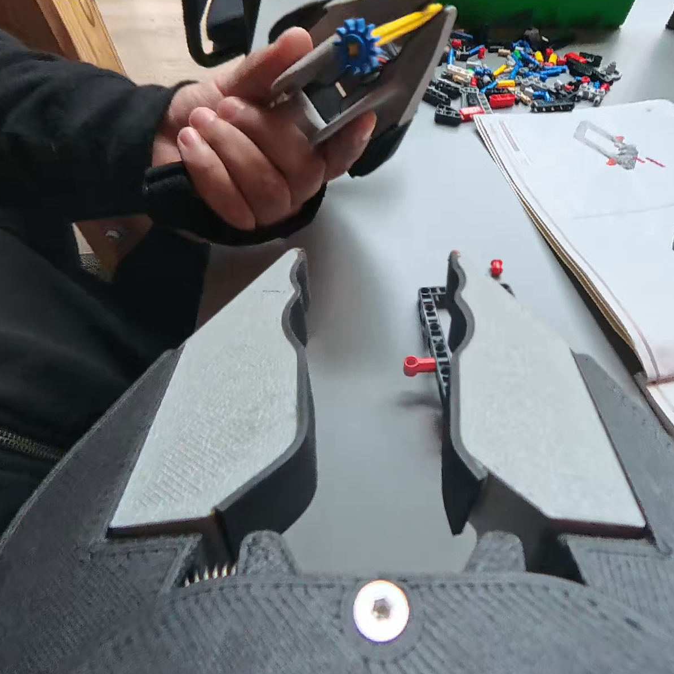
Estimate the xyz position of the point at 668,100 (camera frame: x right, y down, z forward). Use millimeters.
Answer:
(310, -223, 375)

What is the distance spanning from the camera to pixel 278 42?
0.658 feet

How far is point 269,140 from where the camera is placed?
224 millimetres

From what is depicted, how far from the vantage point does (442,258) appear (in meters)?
0.289

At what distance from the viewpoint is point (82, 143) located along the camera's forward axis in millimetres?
275

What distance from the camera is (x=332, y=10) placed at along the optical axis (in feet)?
0.629

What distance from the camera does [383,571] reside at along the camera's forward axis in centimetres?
19.7

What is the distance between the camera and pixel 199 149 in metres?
0.223

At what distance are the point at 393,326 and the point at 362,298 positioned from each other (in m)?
0.028

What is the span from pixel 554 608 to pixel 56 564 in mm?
60

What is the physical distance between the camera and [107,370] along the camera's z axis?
0.265 metres

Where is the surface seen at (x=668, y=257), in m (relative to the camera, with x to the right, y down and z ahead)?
(0.216, -0.054, 0.271)

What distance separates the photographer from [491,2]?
446 millimetres

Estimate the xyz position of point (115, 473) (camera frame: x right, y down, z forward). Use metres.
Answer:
(-0.033, 0.019, 0.074)
